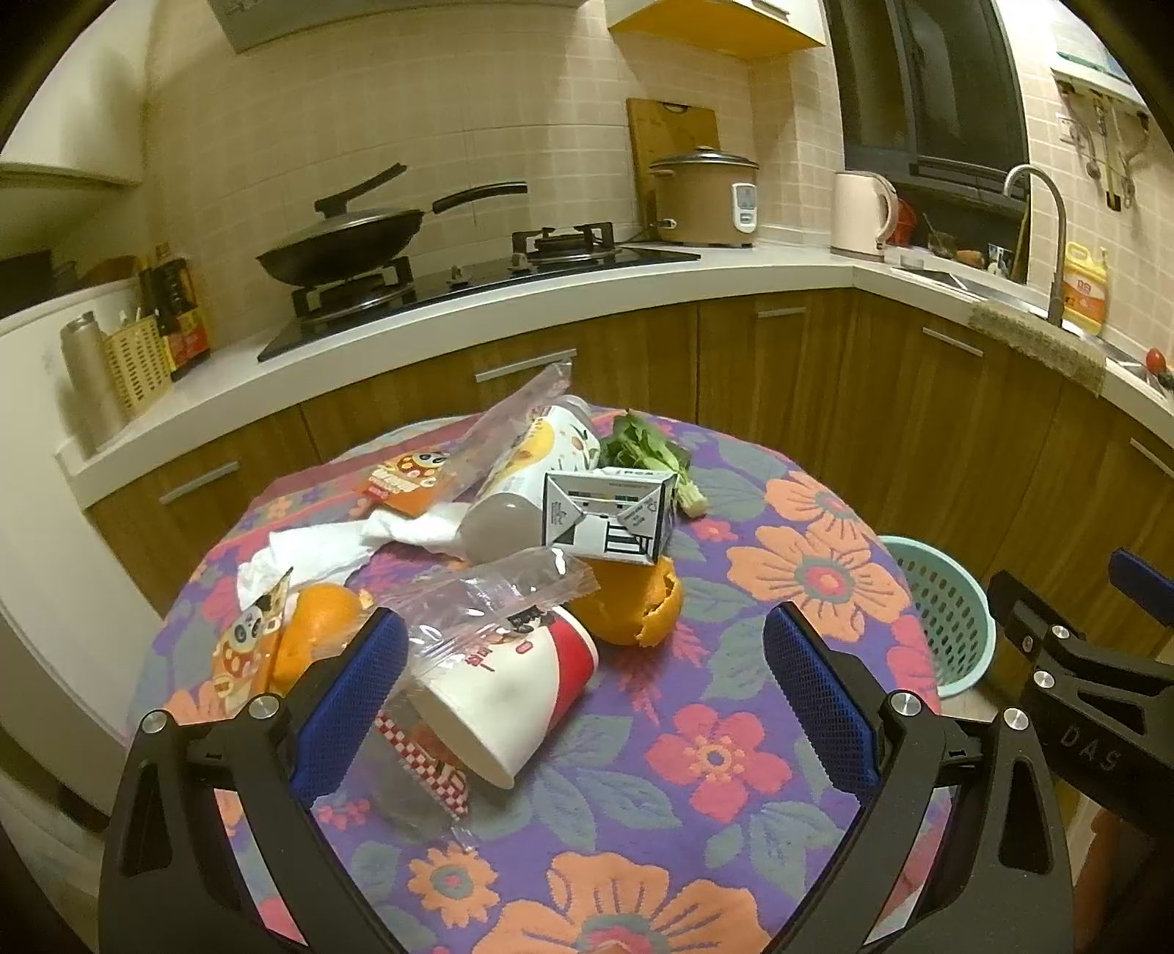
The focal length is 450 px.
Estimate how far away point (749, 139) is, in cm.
110.3
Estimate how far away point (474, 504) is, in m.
0.26
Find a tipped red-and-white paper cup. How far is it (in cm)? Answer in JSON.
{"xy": [507, 683], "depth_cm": 16.7}
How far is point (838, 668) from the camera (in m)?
0.07
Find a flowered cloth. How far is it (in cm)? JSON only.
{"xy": [734, 764], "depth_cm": 17.8}
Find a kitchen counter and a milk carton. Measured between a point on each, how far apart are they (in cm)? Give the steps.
Kitchen counter: at (514, 309), depth ≈ 53.1 cm
Milk carton: at (610, 514), depth ≈ 20.4 cm
Difference across the image ≈ 25.5 cm
Depth difference = 53.1 - 20.4 = 32.7 cm
Distance = √(difference across the image² + depth difference²) = √(25.5² + 32.7²) = 41.5 cm
